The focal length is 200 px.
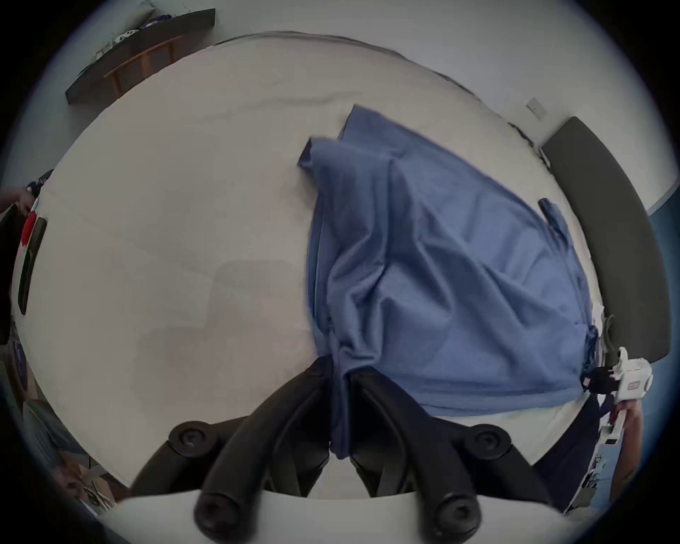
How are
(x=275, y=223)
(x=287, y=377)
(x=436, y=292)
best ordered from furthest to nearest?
(x=436, y=292) → (x=275, y=223) → (x=287, y=377)

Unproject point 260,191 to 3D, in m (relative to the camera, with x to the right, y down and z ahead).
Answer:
(-0.058, -0.060, 0.132)

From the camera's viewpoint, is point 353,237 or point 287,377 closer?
point 287,377

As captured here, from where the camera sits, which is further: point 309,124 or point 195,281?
point 309,124

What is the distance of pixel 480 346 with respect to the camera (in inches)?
6.32

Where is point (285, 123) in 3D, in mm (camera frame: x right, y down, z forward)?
(-57, -155, 166)

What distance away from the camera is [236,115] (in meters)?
0.159

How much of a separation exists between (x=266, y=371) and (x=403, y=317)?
3.79 inches

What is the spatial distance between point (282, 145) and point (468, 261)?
0.644ft

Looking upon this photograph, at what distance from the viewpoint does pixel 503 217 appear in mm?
205

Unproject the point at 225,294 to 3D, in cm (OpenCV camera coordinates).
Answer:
(-6.6, 1.3, 10.4)

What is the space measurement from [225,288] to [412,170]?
0.643 ft

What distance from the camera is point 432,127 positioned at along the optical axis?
0.804 feet

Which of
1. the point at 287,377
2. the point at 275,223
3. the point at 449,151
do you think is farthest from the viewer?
the point at 449,151

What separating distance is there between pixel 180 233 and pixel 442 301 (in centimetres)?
20.5

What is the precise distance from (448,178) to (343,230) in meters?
0.161

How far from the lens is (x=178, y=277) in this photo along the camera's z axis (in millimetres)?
100

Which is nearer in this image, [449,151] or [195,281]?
[195,281]

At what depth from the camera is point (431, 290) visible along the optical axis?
0.151 metres

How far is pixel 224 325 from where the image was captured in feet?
0.325

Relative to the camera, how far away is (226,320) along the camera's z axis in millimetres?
100

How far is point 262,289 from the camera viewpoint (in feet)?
0.363

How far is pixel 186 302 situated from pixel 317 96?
0.285 meters
